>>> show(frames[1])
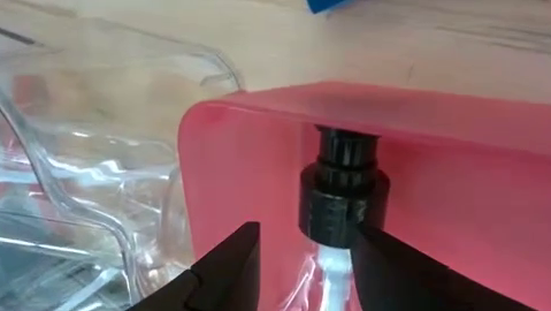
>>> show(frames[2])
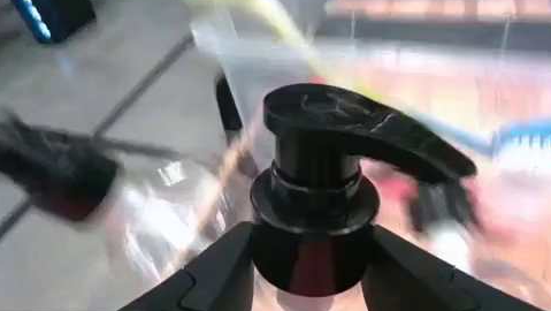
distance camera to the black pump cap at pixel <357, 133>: 75 mm
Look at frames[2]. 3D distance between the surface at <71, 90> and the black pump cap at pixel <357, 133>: 2547 mm
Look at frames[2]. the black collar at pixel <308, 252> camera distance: 83 mm
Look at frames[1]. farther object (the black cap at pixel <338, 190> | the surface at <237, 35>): The surface at <237, 35>
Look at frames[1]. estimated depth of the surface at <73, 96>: 270 mm
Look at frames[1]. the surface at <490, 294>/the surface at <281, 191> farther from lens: The surface at <281, 191>
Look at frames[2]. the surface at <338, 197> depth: 84 mm
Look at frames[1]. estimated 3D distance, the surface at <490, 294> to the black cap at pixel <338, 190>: 51 mm
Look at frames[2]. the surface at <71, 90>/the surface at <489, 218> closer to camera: The surface at <489, 218>
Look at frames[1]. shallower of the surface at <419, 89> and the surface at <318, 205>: The surface at <318, 205>
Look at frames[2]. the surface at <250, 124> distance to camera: 278 mm
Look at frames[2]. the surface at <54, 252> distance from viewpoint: 1354 mm
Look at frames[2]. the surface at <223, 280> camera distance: 69 mm
